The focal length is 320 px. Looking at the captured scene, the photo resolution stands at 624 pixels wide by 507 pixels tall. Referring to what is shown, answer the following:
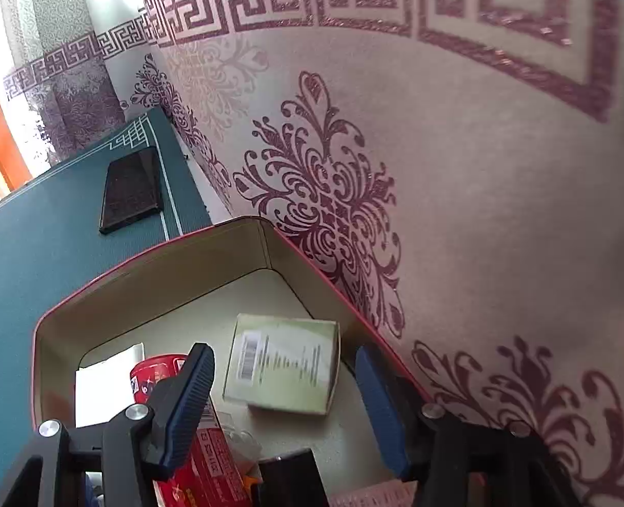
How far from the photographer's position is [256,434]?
157 mm

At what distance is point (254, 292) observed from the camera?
0.226m

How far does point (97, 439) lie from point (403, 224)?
11.3 centimetres

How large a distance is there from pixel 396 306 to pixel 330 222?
7.0 centimetres

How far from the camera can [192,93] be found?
0.171 m

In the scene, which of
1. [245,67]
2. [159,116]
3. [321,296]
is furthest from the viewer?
[159,116]

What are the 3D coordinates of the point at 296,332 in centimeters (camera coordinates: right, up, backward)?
(-0.7, -3.8, -14.9)

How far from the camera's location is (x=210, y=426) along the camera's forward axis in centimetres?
10.8

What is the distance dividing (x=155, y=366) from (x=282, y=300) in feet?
0.380

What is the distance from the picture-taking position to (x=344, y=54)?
0.298 feet

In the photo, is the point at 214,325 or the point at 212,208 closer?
the point at 214,325

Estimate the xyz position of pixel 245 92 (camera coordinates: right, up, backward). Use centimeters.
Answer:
(-3.2, 8.3, -14.4)

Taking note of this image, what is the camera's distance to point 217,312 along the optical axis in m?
0.215

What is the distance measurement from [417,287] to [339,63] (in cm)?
8.1

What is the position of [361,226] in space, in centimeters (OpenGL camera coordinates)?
(2.3, 1.3, -14.7)

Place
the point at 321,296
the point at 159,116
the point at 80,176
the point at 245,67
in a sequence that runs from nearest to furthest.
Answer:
the point at 245,67 < the point at 321,296 < the point at 80,176 < the point at 159,116

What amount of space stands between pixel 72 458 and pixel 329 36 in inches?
5.87

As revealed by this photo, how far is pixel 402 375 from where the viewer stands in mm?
126

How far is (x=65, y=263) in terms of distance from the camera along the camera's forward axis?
0.258 metres

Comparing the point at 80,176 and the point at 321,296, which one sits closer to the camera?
the point at 321,296

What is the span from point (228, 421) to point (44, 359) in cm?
12.6

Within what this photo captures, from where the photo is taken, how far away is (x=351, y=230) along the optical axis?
0.159m

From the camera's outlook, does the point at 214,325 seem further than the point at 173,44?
Yes
